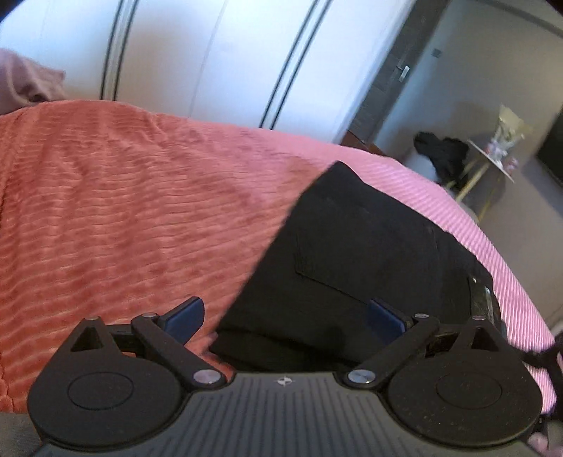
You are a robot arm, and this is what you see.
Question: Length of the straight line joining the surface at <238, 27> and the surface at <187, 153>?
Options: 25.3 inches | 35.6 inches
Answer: 35.6 inches

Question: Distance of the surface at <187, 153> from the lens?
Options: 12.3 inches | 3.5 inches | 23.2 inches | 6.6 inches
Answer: 12.3 inches

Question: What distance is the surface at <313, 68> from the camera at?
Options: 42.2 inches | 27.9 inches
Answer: 42.2 inches

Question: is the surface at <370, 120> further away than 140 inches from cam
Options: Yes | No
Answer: No

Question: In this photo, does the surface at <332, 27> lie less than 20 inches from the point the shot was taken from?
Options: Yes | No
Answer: No

